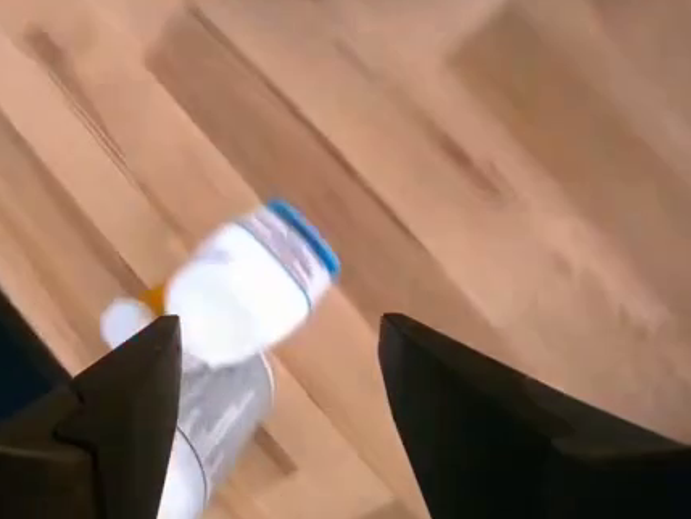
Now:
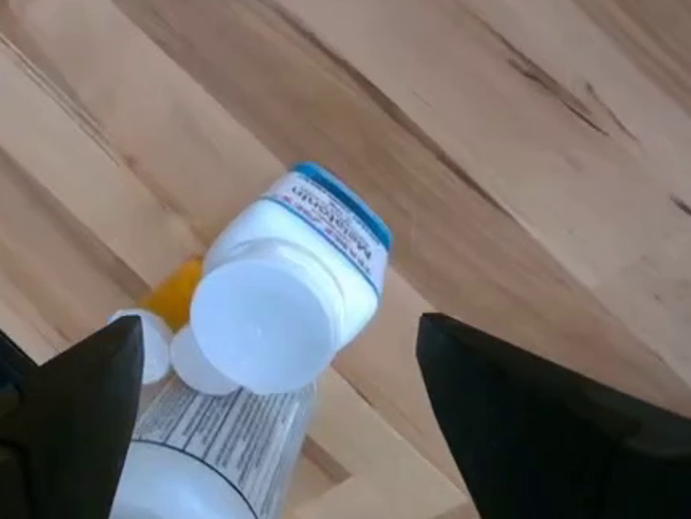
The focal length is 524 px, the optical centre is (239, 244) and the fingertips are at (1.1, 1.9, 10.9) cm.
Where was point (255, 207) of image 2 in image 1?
[227, 229]
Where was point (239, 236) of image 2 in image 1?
[212, 249]
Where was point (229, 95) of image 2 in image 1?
[225, 143]
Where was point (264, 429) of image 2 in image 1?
[221, 403]
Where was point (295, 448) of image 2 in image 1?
[247, 430]
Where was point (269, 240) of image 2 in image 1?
[233, 257]
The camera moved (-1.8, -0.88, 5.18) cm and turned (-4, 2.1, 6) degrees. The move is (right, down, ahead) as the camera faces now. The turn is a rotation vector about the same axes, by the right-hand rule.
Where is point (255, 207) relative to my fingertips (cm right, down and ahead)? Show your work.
In image 1: (227, 229)
Lens distortion: small
With the camera's turn undone = (227, 229) rotated by (4, -2.1, -6) degrees = (204, 195)
Disparity in x = 204 − 255 = -51 px
Pixels from centre = 204 − 239 = -35 px
Depth = (focal length × move right − pixels from centre × move ahead) / disparity = (524 × (-1.8) − (-35) × 5.18) / (-51) = (-943.2 − (-181.3)) / (-51) = -761.9 / (-51) = 14.9 cm
Right of the camera = (x − centre x) × depth / focal length = (255 − 239) × 14.9 / 524 = 0.5 cm
Down from the camera = (y − centre y) × depth / focal length = (207 − 244) × 14.9 / 524 = -1.1 cm
From the fingertips = (right, down, depth) − fingertips = (0.5, -1.1, 14.9) − (1.1, 1.9, 10.9) = (-0.6, -3.0, 4.0) cm
Between the fingers? no
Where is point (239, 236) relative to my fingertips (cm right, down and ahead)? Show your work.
In image 1: (212, 249)
Lens distortion: small
With the camera's turn undone = (212, 249) rotated by (4, -2.1, -6) degrees = (191, 216)
Disparity in x = 191 − 239 = -48 px
Pixels from centre = 191 − 239 = -48 px
Depth = (focal length × move right − pixels from centre × move ahead) / disparity = (524 × (-1.8) − (-48) × 5.18) / (-48) = (-943.2 − (-248.64)) / (-48) = -694.56 / (-48) = 14.5 cm
Right of the camera = (x − centre x) × depth / focal length = (239 − 239) × 14.5 / 524 = 0.0 cm
Down from the camera = (y − centre y) × depth / focal length = (236 − 244) × 14.5 / 524 = -0.2 cm
From the fingertips = (right, down, depth) − fingertips = (0.0, -0.2, 14.5) − (1.1, 1.9, 10.9) = (-1.1, -2.1, 3.6) cm
Between the fingers? no
